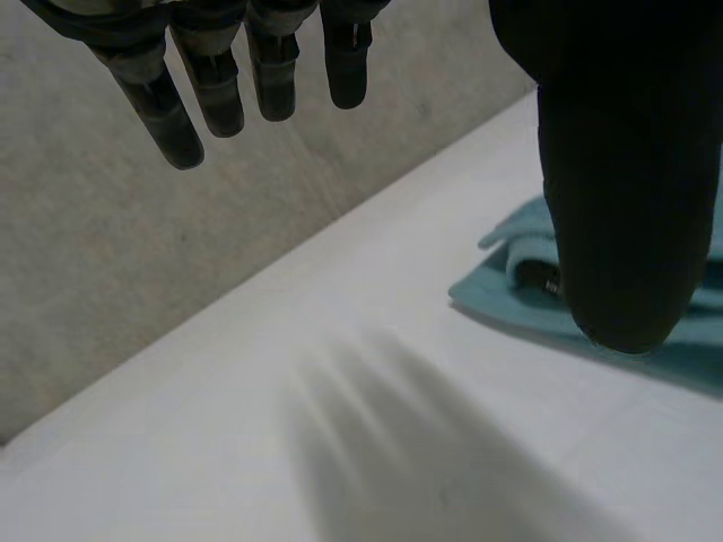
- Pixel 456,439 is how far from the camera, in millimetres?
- 232 millimetres
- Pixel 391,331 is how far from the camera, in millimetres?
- 350 millimetres
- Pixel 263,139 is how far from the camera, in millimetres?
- 632 millimetres
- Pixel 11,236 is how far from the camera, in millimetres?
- 544 millimetres
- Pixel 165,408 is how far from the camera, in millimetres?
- 429 millimetres
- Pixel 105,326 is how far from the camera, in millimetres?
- 605 millimetres
